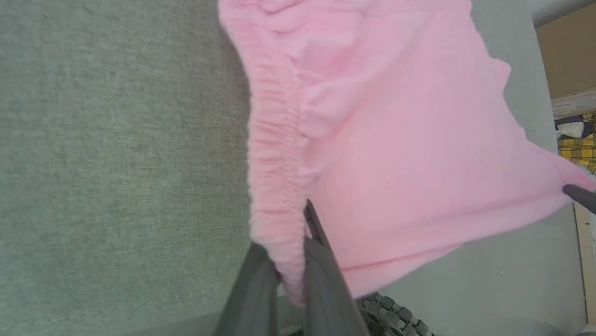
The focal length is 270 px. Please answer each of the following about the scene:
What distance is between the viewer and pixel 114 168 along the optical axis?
0.373 feet

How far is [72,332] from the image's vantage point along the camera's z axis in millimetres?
115

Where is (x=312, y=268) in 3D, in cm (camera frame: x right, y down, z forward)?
(0.4, 2.6, 7.0)

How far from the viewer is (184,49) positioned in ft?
0.40

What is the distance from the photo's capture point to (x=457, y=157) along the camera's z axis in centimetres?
20.7

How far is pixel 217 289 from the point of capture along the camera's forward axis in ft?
0.48

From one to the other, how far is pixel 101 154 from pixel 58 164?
0.01 m

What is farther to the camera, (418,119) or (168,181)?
(418,119)

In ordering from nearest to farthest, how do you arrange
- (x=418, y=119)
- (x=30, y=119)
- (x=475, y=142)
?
(x=30, y=119) → (x=418, y=119) → (x=475, y=142)

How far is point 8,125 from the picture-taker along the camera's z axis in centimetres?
9.4

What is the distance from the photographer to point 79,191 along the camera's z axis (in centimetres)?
10.8

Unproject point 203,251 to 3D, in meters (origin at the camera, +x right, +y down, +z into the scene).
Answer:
(-0.049, 0.044, 0.140)

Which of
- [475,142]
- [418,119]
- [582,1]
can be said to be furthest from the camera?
[582,1]

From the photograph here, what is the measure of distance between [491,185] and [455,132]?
54 mm

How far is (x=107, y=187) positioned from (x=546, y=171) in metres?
0.34

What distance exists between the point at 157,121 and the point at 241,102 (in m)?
0.04

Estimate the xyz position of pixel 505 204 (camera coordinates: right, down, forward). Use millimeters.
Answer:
(170, 30, 216)

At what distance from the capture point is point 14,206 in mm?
98

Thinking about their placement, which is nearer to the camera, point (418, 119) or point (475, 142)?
point (418, 119)

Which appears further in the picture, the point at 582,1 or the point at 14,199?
the point at 582,1

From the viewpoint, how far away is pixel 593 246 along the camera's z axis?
1.30 m

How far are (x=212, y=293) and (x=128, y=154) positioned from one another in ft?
0.28

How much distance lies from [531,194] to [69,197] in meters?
0.32
